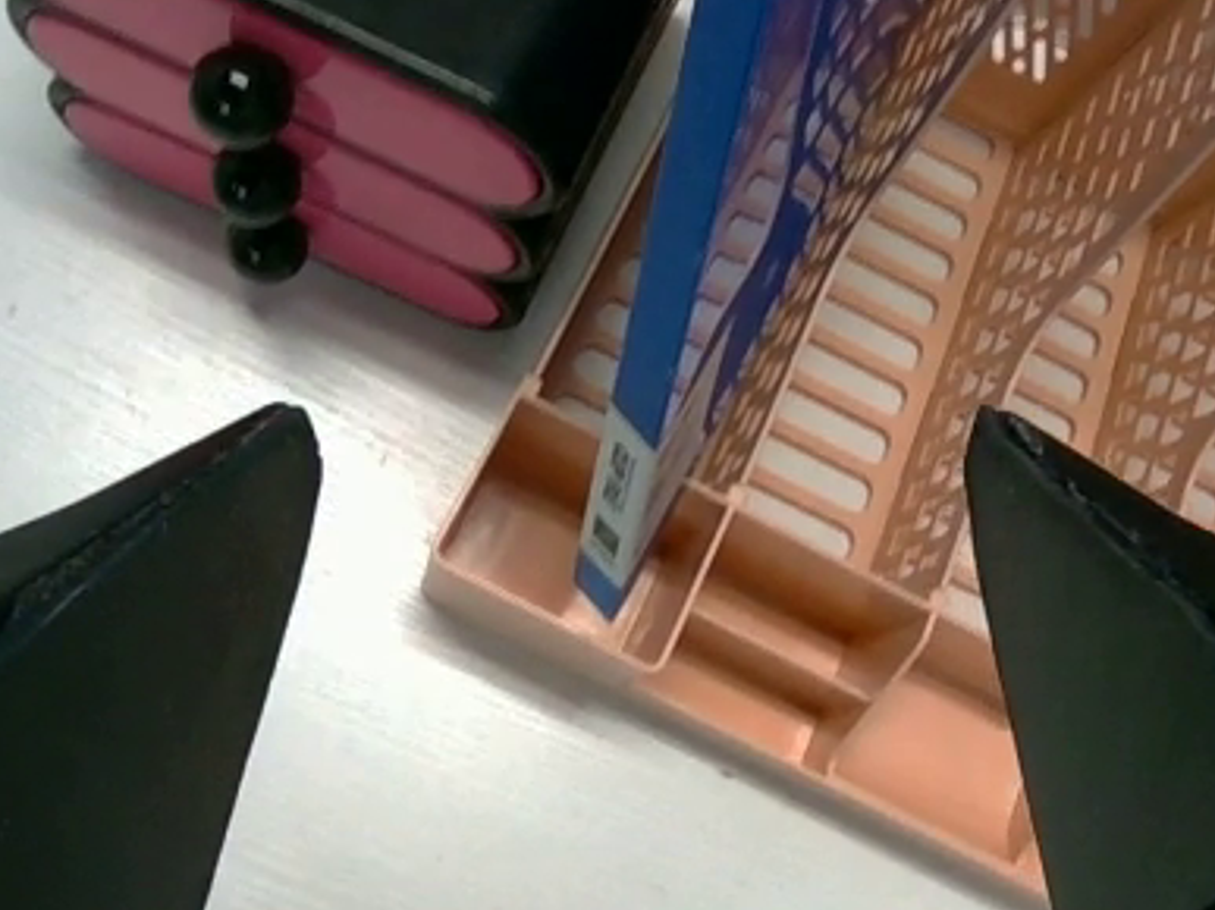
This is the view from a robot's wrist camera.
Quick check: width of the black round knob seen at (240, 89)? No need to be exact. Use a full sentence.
The span of the black round knob seen at (240, 89) from edge to edge is 3cm.
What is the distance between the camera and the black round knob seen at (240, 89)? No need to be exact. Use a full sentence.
Along the camera's viewing axis, the black round knob seen at (240, 89) is 35cm out.
